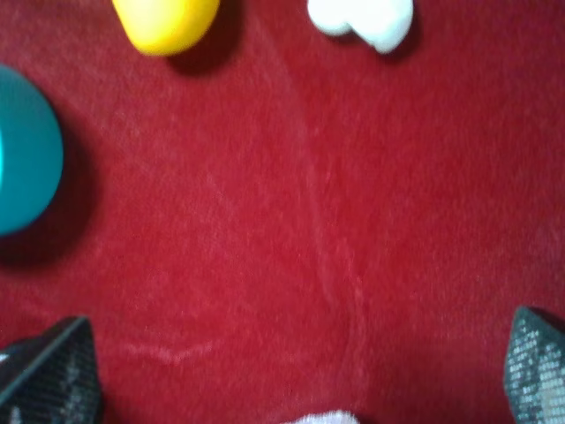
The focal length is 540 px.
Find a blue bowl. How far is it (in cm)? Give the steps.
Location: (30, 132)
Opposite edges: (31, 85), (31, 223)
Apparent span = 223 - 85 = 138 px
Physical span ≈ 7.8 cm
Depth = focal length × physical span / apparent span = 540 × 7.8 / 138 = 30.5 cm
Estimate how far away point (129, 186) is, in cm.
31.3
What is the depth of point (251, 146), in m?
0.30
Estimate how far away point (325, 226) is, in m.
0.30
